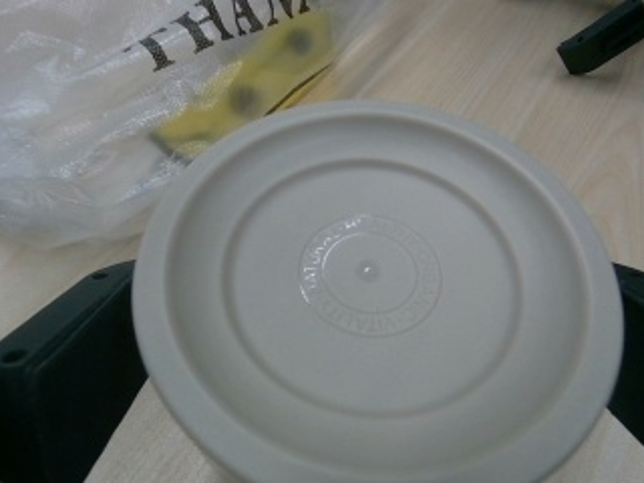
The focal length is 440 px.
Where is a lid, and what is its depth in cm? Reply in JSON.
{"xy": [379, 323], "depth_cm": 7.3}
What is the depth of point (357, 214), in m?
0.085
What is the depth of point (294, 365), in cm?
6.8
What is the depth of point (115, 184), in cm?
15.4
